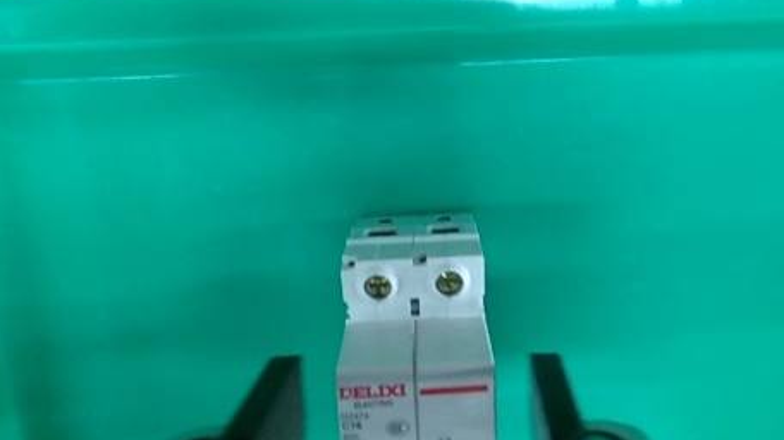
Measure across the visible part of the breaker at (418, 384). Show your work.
Actual span: about 3.5 cm
Edges: (336, 388), (494, 381)
Span in pixels = sqrt((494 - 336)^2 + (388 - 381)^2) = 158 px
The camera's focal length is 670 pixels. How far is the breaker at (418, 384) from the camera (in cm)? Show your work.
Depth = focal length * actual span / span in pixels = 670 * 3.5 / 158 = 14.8 cm
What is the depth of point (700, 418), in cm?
22.3
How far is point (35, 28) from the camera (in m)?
0.157
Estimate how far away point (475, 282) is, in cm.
16.6
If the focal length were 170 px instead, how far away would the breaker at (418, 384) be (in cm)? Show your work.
Depth = focal length * actual span / span in pixels = 170 * 3.5 / 158 = 3.8 cm
